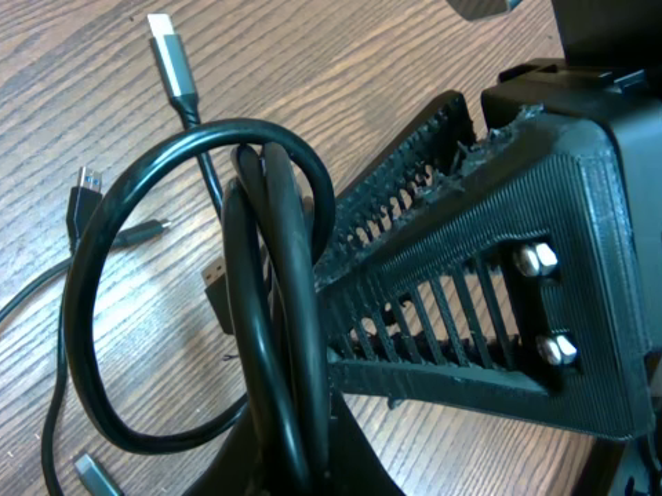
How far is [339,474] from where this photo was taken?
0.192 feet

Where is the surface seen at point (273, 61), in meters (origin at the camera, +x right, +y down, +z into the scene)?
(-0.043, -0.140, 0.333)

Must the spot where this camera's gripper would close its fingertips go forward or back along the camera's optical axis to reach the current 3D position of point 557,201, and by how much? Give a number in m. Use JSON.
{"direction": "back", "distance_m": 0.019}

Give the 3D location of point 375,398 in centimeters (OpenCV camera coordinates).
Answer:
(2.9, 9.9, 29.7)

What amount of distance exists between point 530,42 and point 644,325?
48.2 centimetres

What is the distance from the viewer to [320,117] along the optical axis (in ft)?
1.109

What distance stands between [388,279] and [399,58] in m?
0.344

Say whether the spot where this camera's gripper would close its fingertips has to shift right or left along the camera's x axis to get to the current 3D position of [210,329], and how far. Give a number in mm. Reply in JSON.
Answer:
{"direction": "left", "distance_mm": 66}

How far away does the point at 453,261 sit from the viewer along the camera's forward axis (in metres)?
0.088

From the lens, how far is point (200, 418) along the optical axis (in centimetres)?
24.8

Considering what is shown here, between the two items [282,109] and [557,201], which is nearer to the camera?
[557,201]

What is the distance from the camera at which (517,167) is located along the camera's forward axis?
0.077 m

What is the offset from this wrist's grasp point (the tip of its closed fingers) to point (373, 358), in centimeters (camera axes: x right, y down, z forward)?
(1.6, -0.8, 1.1)

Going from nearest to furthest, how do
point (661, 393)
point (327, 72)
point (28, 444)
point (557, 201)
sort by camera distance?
point (557, 201) < point (28, 444) < point (327, 72) < point (661, 393)

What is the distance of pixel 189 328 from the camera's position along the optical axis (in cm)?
25.8

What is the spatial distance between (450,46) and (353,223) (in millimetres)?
336

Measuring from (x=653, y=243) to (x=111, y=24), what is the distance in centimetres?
32.5

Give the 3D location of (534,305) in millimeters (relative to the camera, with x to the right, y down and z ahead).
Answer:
(40, 11, 89)

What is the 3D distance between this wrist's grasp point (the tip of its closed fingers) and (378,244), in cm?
3.8

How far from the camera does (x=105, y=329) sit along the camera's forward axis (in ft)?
0.784

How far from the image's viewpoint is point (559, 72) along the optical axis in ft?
0.385

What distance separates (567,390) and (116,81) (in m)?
0.294

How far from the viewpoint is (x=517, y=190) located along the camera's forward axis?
0.078 metres

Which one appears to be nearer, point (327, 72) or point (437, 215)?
point (437, 215)

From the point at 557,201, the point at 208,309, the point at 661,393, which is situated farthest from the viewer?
the point at 661,393

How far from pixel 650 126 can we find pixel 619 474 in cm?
35.8

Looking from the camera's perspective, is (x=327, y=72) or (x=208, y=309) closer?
(x=208, y=309)
